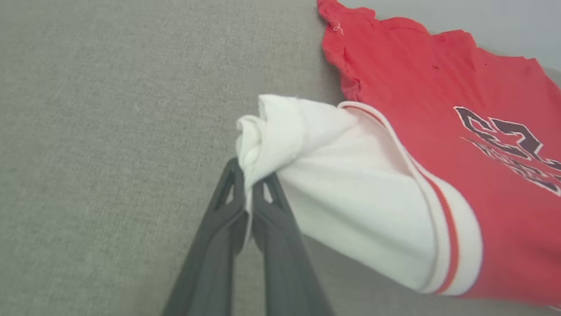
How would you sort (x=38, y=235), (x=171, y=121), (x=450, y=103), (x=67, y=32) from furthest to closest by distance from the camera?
1. (x=450, y=103)
2. (x=67, y=32)
3. (x=171, y=121)
4. (x=38, y=235)

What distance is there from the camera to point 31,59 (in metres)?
0.226

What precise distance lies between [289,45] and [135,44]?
0.155 meters

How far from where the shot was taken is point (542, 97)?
35.7 cm

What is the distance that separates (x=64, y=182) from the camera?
0.589 feet

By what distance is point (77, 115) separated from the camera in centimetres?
20.5

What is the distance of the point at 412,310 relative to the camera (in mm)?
198

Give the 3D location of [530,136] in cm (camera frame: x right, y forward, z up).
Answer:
(25.7, 30.4, 2.3)

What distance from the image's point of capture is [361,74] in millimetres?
292

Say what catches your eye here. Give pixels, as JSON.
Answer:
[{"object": "garment", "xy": [477, 136]}]

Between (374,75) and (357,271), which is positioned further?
(374,75)

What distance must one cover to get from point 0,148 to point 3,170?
2.0 cm

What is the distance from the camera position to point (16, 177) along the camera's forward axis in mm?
175

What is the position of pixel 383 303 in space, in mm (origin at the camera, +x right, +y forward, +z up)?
(67, 196, -95)

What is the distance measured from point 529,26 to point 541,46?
69 mm

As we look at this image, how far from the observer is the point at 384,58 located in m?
0.322

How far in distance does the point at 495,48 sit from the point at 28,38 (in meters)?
0.765

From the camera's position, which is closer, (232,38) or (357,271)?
(357,271)
